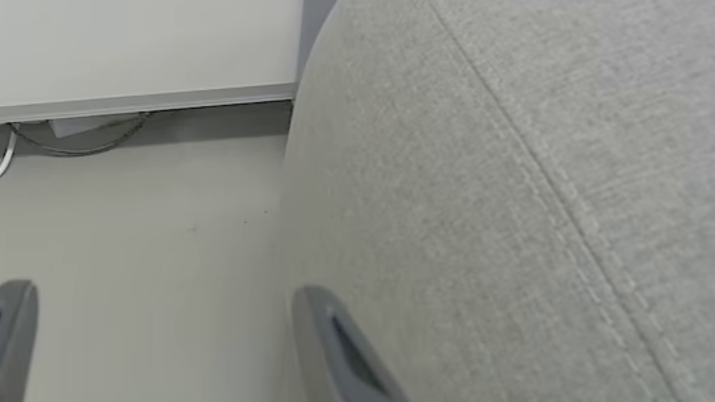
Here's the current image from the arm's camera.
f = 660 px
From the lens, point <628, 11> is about 0.25 meters away.
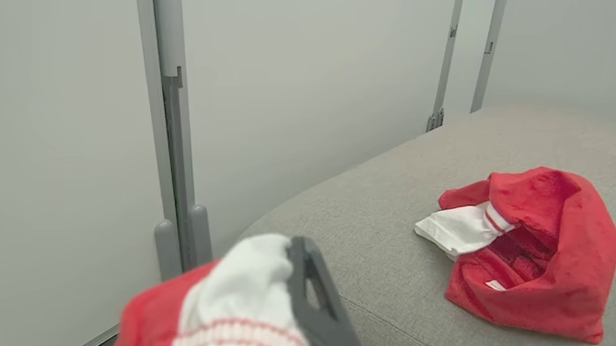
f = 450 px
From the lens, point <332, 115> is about 1.13 meters away.
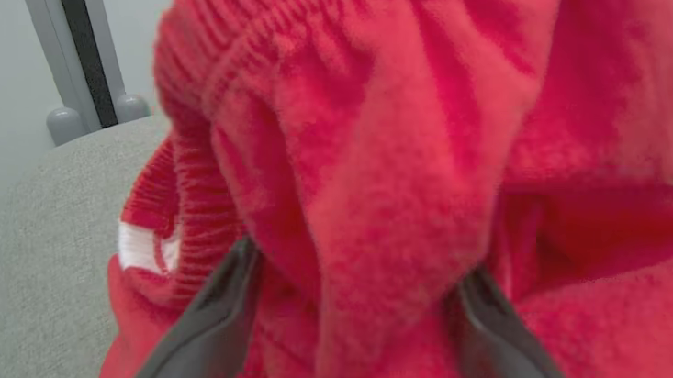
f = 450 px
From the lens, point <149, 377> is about 0.07 meters away.
